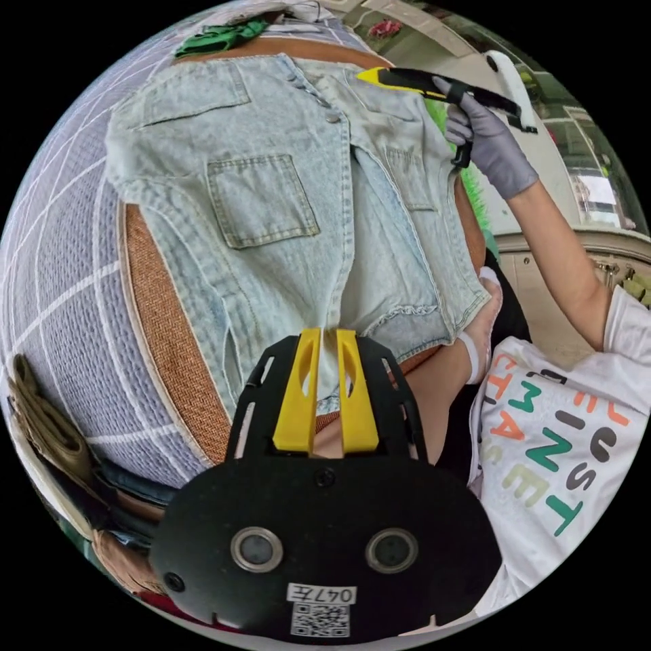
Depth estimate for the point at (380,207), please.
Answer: Around 11.0 inches.
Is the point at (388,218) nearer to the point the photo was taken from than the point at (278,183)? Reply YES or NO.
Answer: NO
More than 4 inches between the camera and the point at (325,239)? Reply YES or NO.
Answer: YES
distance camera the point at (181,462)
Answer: Depth: 8.1 inches.
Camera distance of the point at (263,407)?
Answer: Depth: 2.9 inches.
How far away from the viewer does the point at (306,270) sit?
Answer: Depth: 9.9 inches.
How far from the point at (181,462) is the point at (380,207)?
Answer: About 20.9 inches, straight-line.
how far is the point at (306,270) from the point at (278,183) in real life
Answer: Around 5.5 inches, point to point.
